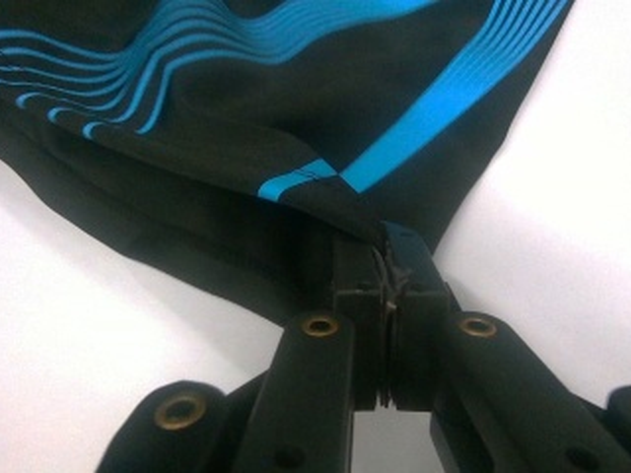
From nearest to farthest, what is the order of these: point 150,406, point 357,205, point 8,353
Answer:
1. point 150,406
2. point 357,205
3. point 8,353

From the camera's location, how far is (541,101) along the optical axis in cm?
15.3

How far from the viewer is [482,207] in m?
0.14

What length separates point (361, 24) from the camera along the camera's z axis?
0.16 m

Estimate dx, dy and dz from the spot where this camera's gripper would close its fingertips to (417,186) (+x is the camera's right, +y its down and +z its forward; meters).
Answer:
(0.018, -0.022, 0.017)

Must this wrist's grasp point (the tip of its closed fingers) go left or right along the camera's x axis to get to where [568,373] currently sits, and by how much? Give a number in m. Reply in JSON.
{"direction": "right", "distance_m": 0.059}

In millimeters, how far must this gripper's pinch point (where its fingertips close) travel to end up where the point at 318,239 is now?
13

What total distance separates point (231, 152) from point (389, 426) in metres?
0.09

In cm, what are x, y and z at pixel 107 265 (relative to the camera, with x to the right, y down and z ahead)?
(-6.6, 0.9, 13.8)

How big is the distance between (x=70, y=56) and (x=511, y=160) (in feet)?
0.55

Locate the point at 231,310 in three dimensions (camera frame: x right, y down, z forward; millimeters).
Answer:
(-23, 20, 120)

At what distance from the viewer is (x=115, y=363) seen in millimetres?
127

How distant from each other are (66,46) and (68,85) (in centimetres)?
2.0

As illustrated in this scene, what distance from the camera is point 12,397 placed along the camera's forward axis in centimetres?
12.5

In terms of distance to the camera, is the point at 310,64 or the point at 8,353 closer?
the point at 8,353

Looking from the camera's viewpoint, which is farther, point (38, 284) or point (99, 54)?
point (99, 54)

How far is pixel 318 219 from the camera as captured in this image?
115 mm

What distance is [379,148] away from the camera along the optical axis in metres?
0.14

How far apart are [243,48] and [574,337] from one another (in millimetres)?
148

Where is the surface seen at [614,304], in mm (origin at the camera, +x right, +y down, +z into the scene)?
(89, 20, 124)

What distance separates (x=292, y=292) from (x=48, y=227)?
0.302 feet

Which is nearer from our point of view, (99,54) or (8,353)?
(8,353)

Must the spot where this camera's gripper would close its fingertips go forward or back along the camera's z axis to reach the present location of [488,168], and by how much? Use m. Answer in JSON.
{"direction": "forward", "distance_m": 0.027}

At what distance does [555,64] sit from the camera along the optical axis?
0.16 metres

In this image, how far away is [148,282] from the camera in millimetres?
133

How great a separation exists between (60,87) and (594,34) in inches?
8.03

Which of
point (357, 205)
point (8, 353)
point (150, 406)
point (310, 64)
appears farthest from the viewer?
point (310, 64)
